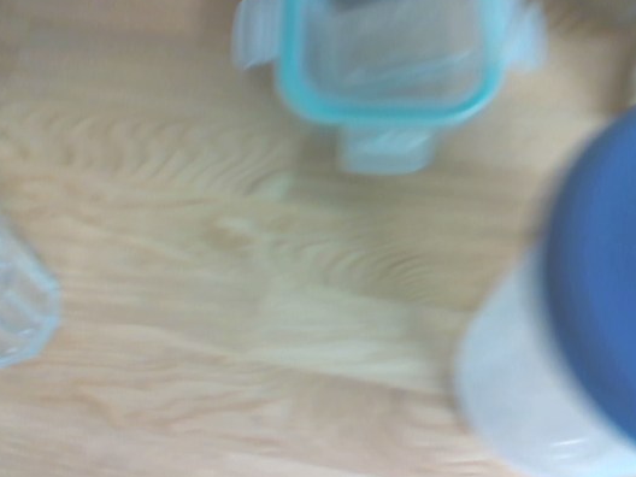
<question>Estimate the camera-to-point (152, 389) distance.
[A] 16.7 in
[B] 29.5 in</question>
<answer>[A]</answer>
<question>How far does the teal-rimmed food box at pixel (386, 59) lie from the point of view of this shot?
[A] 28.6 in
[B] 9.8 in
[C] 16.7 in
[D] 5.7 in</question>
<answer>[C]</answer>
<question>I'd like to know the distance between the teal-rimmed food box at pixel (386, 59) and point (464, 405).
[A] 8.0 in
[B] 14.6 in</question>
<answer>[A]</answer>
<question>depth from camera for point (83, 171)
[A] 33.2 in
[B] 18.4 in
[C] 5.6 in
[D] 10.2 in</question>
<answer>[B]</answer>
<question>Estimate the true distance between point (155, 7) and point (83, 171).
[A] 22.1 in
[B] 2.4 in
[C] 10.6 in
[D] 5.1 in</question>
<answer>[D]</answer>
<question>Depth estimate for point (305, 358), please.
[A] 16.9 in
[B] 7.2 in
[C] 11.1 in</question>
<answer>[A]</answer>
